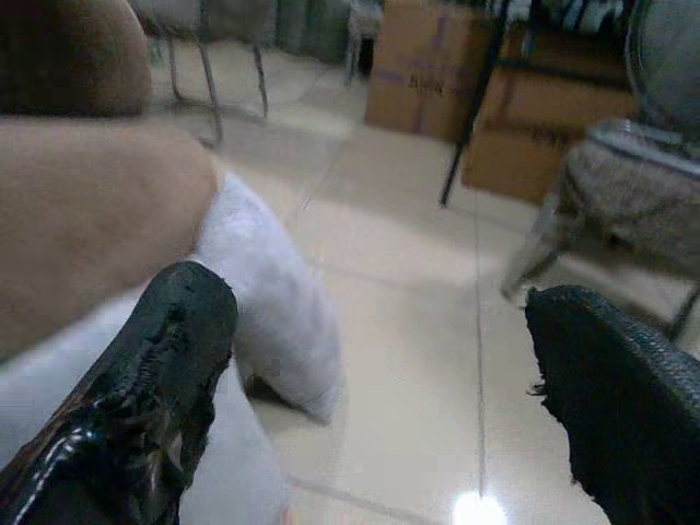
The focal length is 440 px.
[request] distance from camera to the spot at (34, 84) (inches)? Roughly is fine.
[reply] 29
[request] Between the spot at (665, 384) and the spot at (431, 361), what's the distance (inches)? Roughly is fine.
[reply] 35
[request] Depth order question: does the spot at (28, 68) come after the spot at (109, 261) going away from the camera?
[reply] yes
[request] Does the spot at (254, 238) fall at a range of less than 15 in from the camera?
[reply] no
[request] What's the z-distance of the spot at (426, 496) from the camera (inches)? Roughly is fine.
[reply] 27
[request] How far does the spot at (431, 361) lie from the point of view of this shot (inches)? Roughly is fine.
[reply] 36
